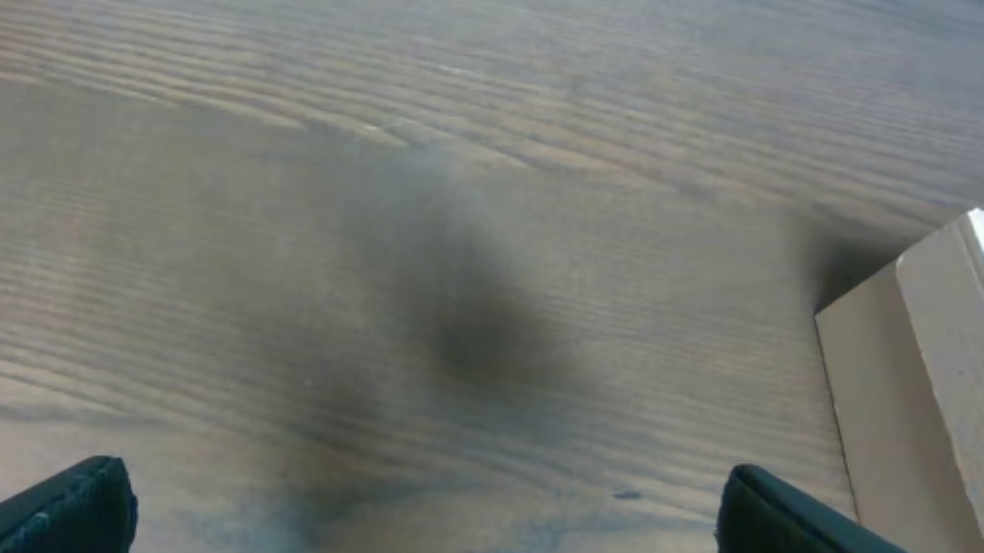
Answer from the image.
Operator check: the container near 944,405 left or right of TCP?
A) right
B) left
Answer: A) right
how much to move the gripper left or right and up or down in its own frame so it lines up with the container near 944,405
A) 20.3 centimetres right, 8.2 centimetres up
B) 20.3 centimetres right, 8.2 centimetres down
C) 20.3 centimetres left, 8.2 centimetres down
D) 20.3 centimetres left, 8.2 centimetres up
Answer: B) 20.3 centimetres right, 8.2 centimetres down
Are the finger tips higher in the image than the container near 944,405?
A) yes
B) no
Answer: B) no
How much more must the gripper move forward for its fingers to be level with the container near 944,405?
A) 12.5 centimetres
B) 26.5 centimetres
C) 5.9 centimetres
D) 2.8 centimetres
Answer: A) 12.5 centimetres
